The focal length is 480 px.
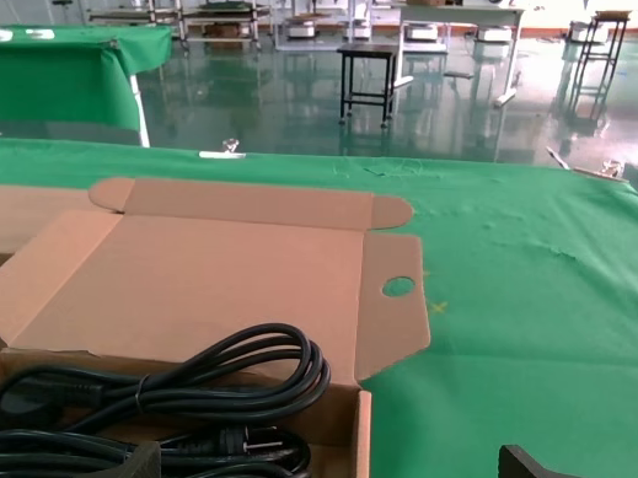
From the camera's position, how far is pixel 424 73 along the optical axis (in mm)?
4235

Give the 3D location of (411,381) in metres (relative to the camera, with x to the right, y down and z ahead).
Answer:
(0.068, 0.105, 0.351)

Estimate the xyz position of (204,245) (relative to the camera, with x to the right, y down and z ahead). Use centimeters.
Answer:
(-9.8, 0.5, 41.4)

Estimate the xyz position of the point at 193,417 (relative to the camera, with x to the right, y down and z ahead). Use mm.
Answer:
(-71, 101, 268)

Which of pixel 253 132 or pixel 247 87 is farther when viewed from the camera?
pixel 247 87

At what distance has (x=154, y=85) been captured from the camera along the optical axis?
411.4 centimetres

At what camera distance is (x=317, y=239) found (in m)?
0.416

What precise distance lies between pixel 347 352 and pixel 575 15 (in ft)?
17.144

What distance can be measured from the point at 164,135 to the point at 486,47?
3565 millimetres

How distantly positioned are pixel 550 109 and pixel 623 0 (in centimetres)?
200.6

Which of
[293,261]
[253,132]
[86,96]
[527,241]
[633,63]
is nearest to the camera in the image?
[293,261]

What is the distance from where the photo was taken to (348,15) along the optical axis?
16.658 ft

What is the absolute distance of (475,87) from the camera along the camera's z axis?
3.795 meters

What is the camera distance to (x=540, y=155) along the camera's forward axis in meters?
2.649

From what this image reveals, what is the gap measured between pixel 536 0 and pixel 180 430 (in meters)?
4.371

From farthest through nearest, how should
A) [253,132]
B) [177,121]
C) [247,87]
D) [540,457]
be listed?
[247,87] > [177,121] > [253,132] > [540,457]

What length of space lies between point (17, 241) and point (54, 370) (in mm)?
211

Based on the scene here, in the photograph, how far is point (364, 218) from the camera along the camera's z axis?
17.18 inches

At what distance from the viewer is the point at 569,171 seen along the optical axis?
0.683m

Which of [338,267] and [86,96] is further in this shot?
[86,96]

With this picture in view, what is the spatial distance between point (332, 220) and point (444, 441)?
0.208 meters

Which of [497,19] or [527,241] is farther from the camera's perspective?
[497,19]

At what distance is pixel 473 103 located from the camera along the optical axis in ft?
11.353
